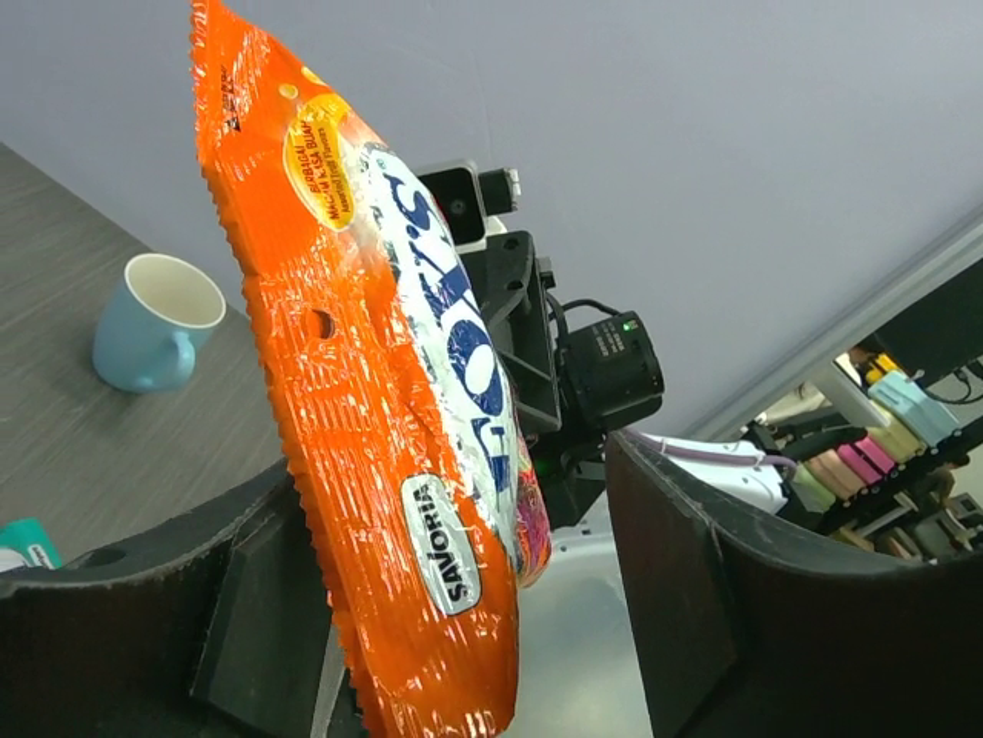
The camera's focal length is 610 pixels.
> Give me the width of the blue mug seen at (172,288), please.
Approximately 3.1 inches.
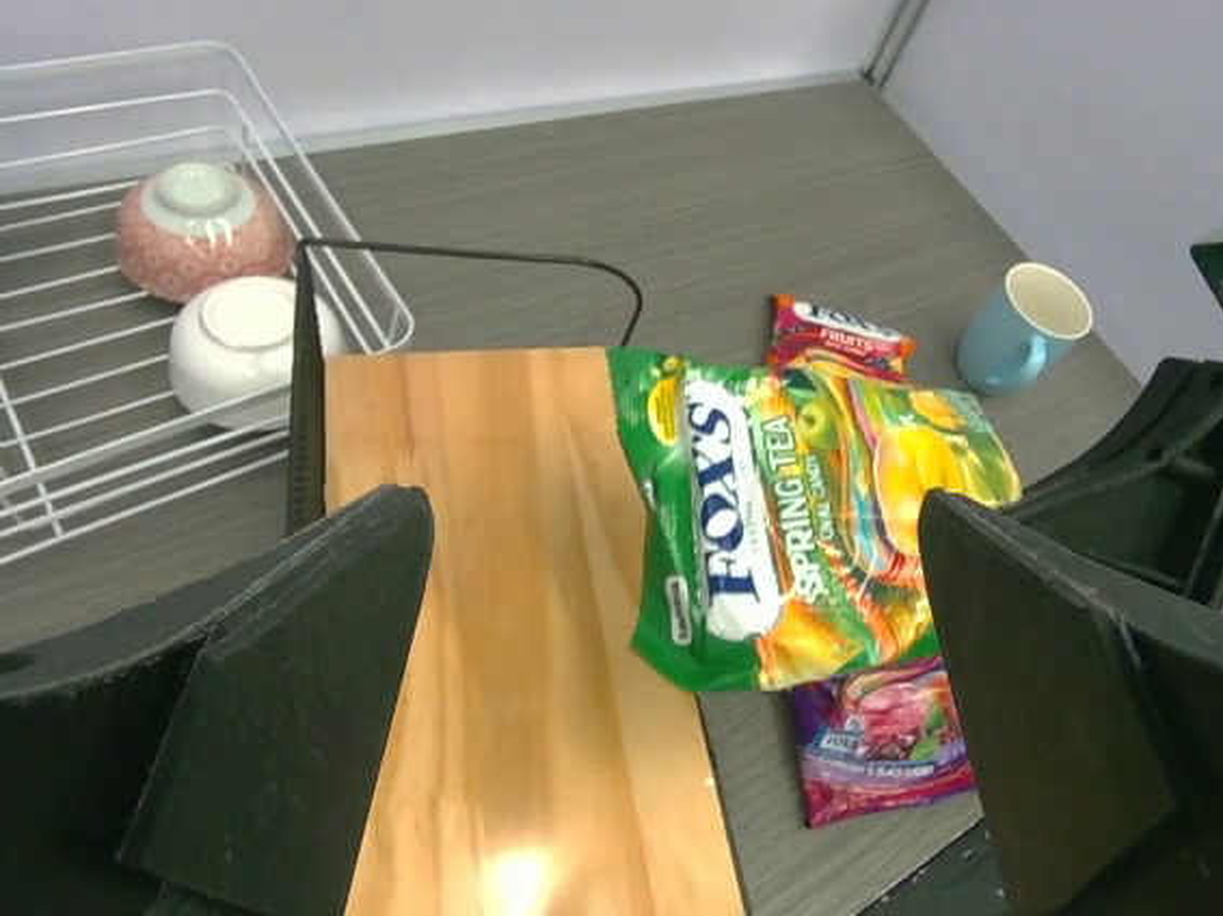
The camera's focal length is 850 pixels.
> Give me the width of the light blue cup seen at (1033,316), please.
Approximately 2.9 inches.
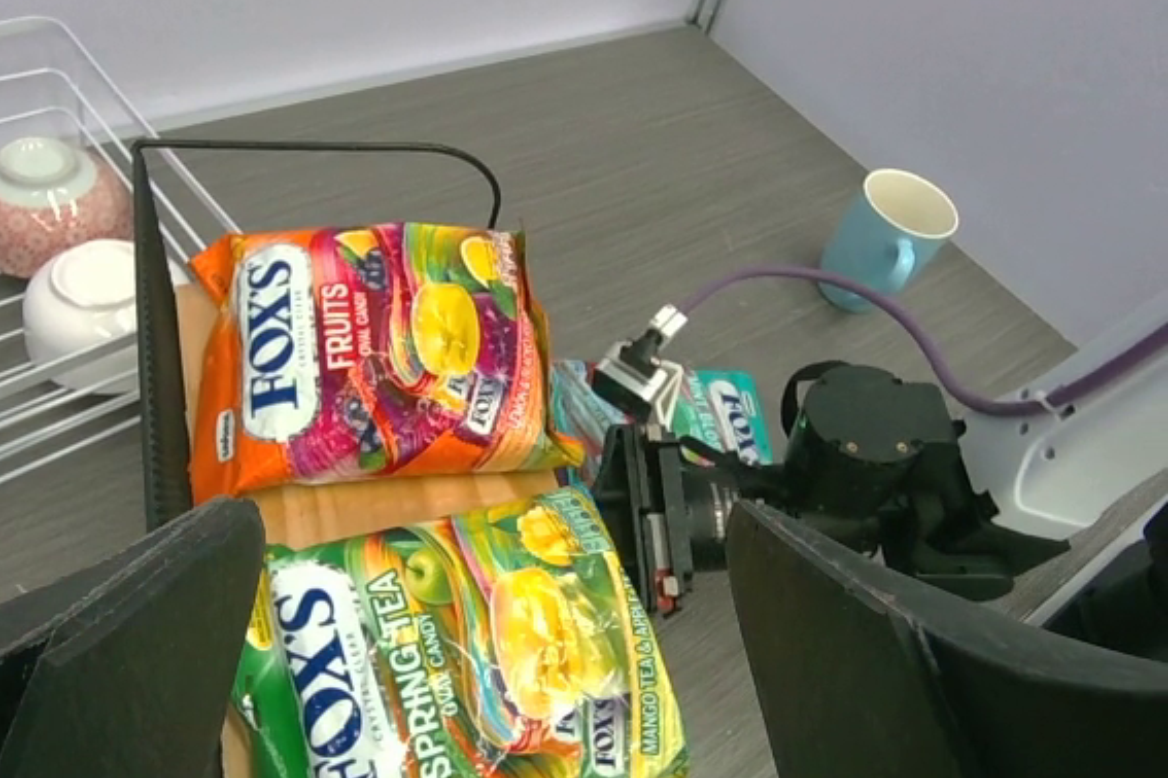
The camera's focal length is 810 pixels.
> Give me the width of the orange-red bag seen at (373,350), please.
Approximately 5.8 inches.
